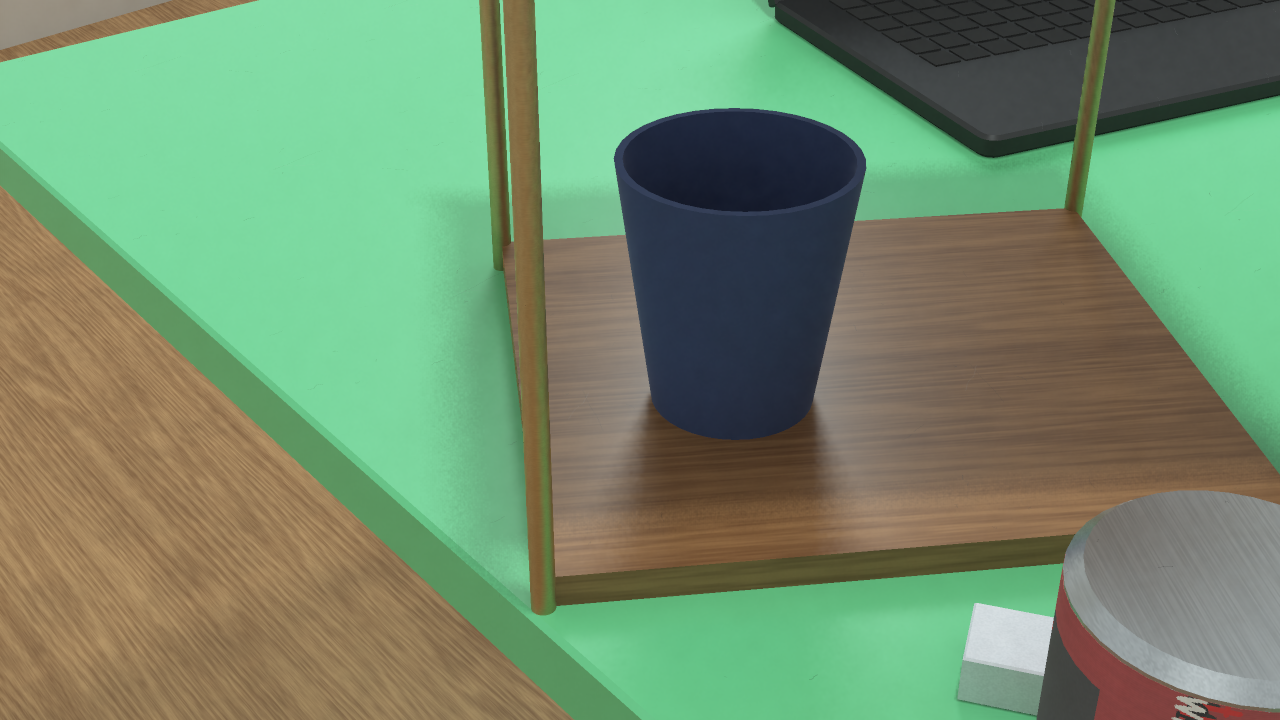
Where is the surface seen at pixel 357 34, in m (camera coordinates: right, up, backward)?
(-0.163, 0.187, -0.956)

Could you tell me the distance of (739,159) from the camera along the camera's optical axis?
0.60 m

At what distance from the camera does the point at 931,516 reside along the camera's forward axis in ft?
1.81

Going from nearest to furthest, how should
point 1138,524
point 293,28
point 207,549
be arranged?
1. point 1138,524
2. point 293,28
3. point 207,549

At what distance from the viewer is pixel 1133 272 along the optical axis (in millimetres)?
716

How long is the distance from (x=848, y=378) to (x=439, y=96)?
13.73 inches

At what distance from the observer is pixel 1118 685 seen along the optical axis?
357 millimetres

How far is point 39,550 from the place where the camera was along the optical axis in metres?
1.78

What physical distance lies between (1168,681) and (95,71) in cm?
73.0

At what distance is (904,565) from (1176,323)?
0.21 metres

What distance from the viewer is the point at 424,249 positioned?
2.410 feet

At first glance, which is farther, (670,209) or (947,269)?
(947,269)

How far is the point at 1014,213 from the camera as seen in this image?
73.7 centimetres

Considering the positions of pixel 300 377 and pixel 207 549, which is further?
pixel 207 549

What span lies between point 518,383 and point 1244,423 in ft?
0.89

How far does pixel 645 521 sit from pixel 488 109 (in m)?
0.21

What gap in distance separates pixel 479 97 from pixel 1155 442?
0.43 m

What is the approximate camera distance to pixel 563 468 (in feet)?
1.88

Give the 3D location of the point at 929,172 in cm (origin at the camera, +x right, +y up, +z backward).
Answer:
(13.9, 9.0, -80.0)

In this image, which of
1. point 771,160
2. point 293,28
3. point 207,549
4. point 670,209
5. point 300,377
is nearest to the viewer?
point 670,209

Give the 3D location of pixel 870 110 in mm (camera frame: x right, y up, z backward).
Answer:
(120, 130, -864)

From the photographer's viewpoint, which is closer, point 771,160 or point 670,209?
point 670,209

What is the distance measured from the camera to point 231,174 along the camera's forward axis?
799 millimetres
